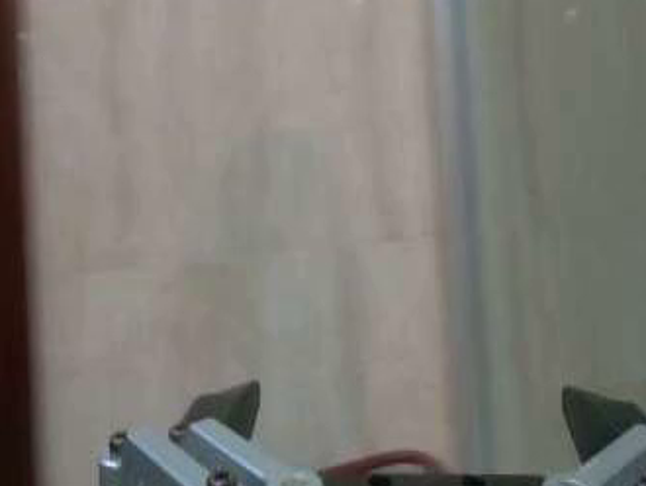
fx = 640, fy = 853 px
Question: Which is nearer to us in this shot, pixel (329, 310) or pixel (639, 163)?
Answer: pixel (329, 310)

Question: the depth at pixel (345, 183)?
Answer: 790 millimeters

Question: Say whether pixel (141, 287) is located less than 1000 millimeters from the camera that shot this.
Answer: yes

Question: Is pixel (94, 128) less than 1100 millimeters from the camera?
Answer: yes

